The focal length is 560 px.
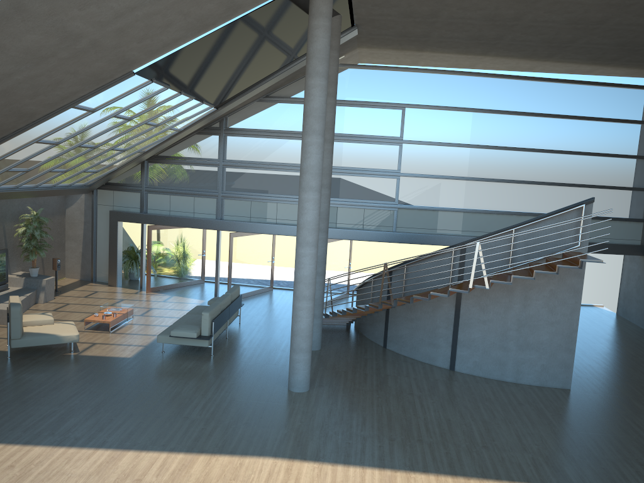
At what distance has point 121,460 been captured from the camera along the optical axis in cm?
712

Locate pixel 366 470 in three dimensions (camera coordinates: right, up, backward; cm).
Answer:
(58, -297, -724)

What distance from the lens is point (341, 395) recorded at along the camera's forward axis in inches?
378

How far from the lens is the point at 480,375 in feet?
35.9

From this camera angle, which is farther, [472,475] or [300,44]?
[300,44]

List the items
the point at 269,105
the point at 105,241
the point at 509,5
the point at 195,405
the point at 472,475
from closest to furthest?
1. the point at 472,475
2. the point at 195,405
3. the point at 509,5
4. the point at 269,105
5. the point at 105,241

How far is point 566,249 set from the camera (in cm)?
1016

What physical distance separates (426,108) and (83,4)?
10.3 m

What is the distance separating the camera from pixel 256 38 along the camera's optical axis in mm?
10283

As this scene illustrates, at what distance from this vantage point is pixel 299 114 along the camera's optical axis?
1533cm

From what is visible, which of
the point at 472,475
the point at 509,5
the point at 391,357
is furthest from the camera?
the point at 391,357

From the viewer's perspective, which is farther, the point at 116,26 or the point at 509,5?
the point at 509,5

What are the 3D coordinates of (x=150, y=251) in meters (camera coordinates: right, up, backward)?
(-4.96, -0.28, -16.13)

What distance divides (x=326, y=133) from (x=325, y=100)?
2.26 meters

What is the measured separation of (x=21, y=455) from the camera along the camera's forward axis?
708 centimetres

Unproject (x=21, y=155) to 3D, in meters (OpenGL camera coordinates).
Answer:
(-5.80, 1.66, -10.76)

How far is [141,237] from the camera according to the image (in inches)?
652

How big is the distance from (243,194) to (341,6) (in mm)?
6560

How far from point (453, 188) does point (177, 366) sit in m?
8.96

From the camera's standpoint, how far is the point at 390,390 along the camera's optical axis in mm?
9991

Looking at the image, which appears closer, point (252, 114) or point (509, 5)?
point (509, 5)

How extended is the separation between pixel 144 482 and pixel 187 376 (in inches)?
135

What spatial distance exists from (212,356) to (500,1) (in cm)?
874
